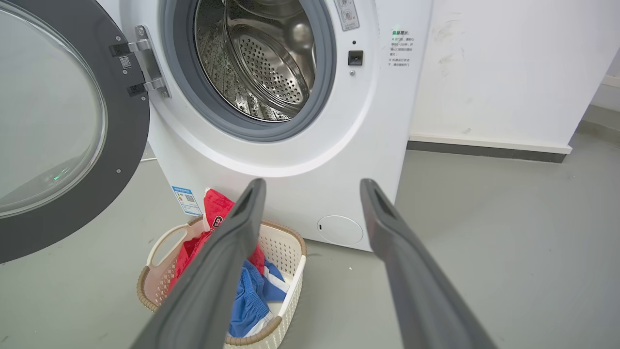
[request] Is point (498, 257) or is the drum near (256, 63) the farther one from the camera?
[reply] The drum near (256, 63)
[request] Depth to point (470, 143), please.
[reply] Approximately 94.9 cm
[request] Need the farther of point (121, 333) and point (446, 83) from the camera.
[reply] Point (446, 83)
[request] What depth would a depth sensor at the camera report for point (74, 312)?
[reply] Approximately 54.7 cm
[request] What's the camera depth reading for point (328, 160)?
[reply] Approximately 47.7 cm
